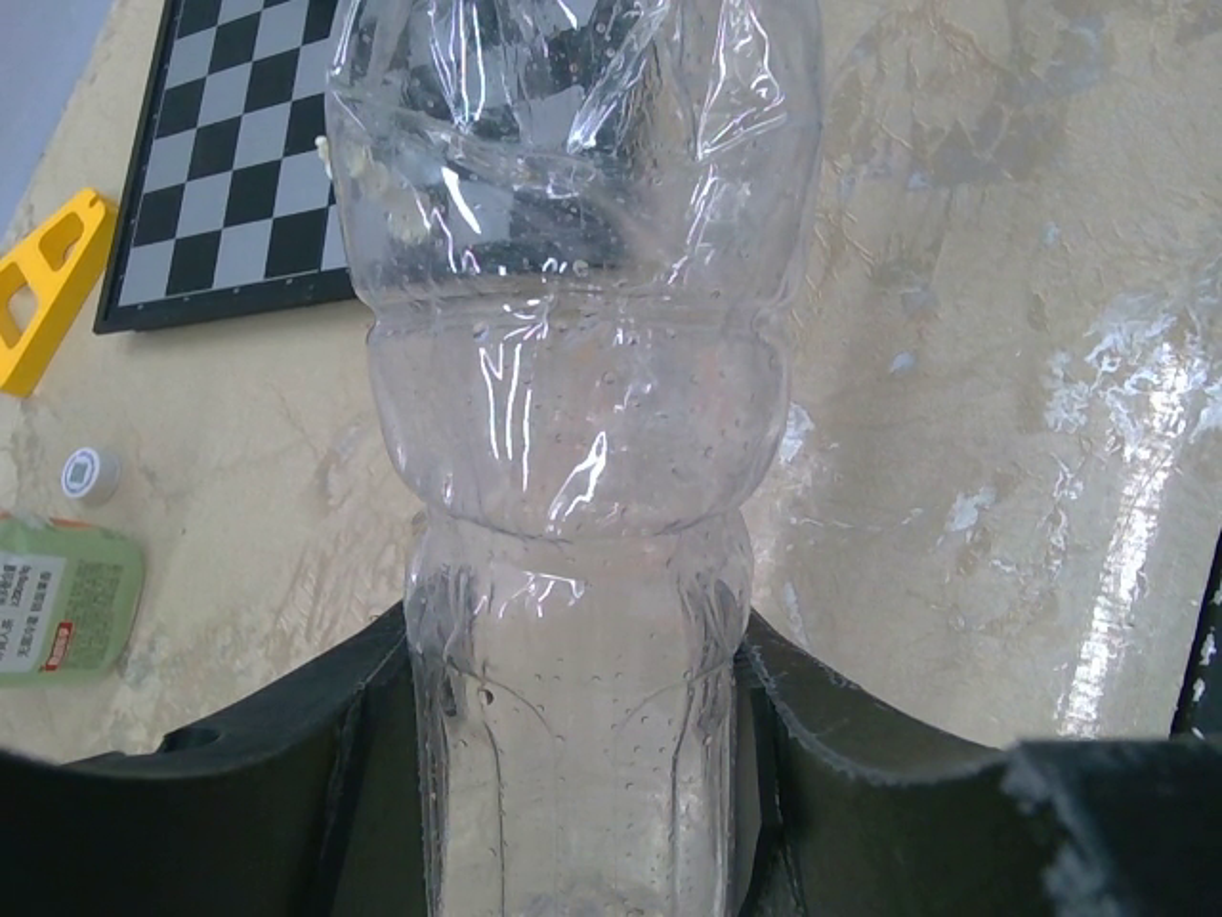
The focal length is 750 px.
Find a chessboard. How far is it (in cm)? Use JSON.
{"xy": [226, 234], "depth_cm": 39.7}
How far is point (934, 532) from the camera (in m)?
0.261
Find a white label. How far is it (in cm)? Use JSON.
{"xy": [31, 577], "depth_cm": 33.4}
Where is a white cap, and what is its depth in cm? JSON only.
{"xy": [90, 469], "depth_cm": 40.4}
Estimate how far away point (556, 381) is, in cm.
7.9
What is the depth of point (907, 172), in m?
0.295
